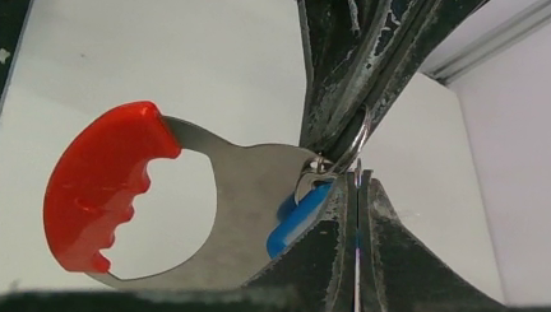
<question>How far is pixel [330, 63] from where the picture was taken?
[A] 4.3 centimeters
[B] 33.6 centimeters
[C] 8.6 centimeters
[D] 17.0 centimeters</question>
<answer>D</answer>
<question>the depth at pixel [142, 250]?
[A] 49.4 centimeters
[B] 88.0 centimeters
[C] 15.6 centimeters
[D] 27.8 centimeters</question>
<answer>A</answer>
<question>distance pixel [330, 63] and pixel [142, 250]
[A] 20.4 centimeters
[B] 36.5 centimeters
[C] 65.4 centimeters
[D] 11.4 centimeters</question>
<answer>B</answer>
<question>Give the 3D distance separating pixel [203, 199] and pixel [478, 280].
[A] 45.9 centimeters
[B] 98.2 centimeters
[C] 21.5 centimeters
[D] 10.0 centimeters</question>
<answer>A</answer>
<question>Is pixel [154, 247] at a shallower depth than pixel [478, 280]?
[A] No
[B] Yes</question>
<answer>B</answer>
